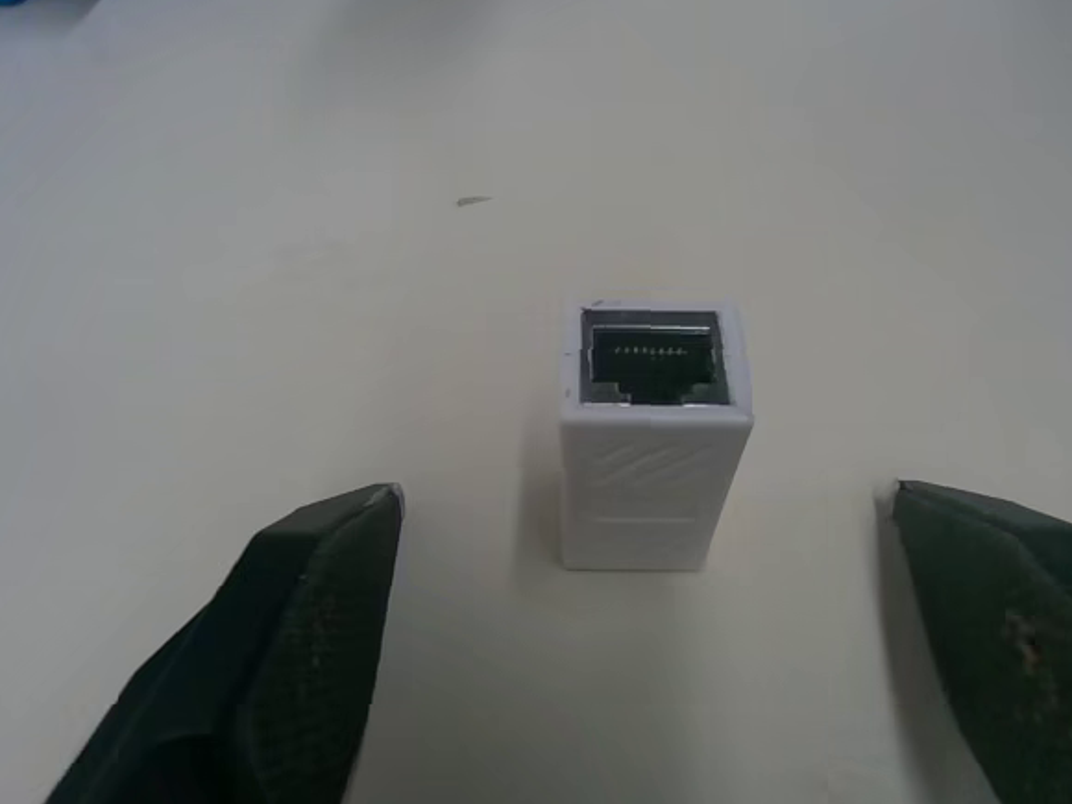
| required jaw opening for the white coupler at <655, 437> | 2.0 cm |
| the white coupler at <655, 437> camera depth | 7.9 cm |
